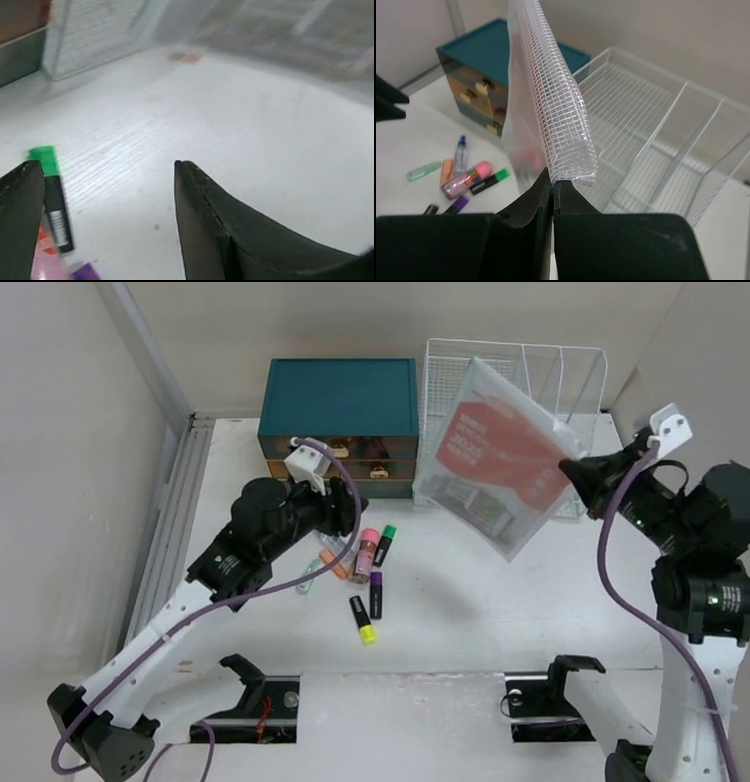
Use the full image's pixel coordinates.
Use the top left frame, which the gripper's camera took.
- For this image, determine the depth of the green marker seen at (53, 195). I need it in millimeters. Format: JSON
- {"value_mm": 416}
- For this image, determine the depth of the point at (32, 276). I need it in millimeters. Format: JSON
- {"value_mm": 356}
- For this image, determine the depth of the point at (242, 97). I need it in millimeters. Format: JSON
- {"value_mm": 564}
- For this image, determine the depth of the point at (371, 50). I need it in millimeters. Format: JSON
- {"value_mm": 340}
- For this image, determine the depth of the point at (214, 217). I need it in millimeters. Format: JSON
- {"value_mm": 95}
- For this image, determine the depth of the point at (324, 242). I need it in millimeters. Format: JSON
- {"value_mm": 518}
